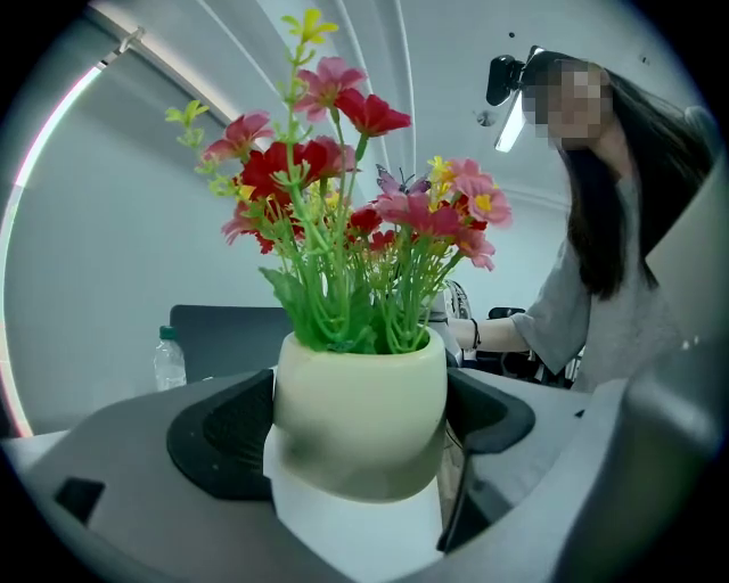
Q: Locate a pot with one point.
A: [359, 416]
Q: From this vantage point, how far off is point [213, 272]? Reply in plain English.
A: I'd estimate 56.3 centimeters.
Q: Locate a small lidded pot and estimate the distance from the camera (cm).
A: I can't see the small lidded pot here.
